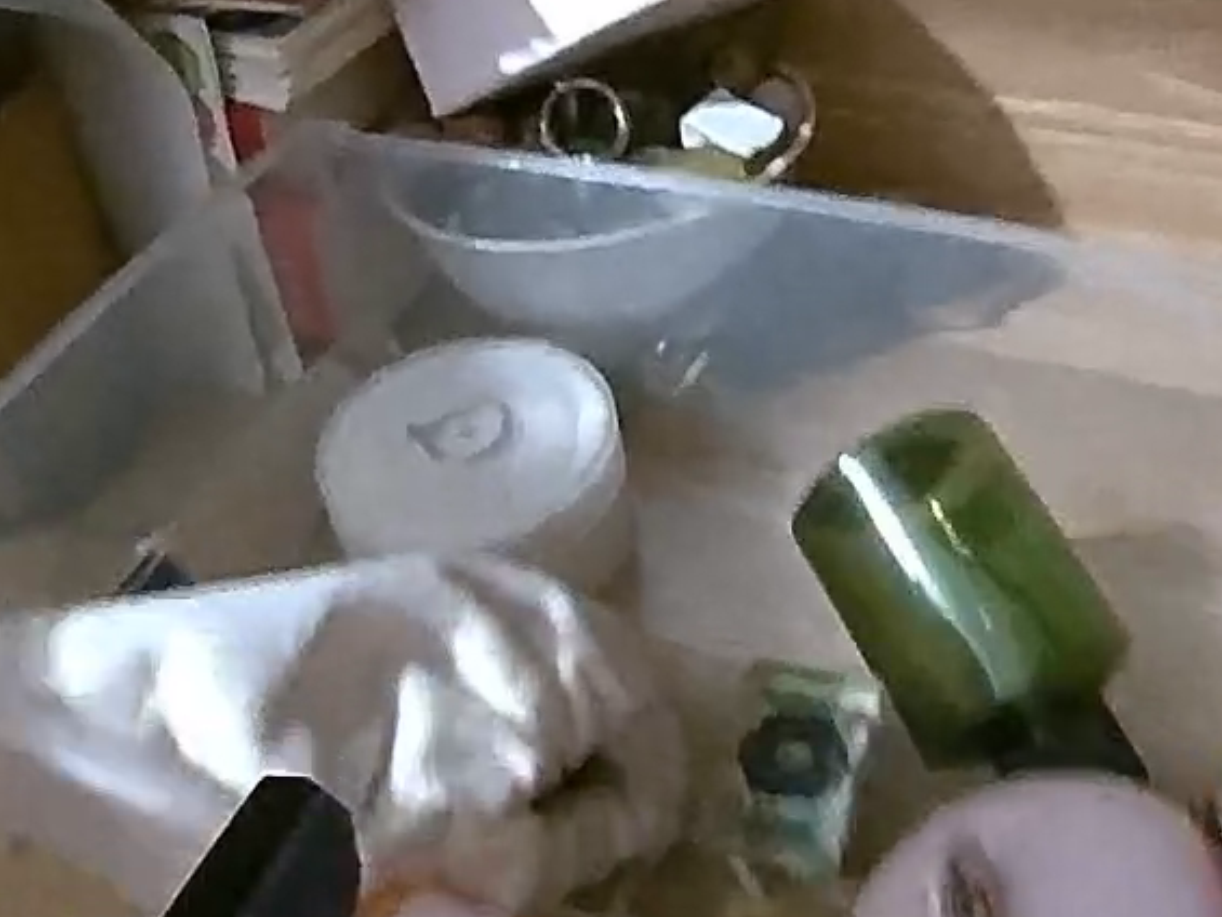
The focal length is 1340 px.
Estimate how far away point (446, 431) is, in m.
0.266
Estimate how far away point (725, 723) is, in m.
0.254
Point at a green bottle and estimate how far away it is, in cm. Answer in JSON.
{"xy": [961, 576], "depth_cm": 22.1}
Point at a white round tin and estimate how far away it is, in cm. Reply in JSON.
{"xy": [476, 457], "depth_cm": 26.1}
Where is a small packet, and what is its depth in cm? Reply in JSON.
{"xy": [790, 760], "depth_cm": 23.2}
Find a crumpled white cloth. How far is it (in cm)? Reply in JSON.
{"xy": [390, 695], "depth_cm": 18.6}
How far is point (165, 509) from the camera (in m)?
0.267
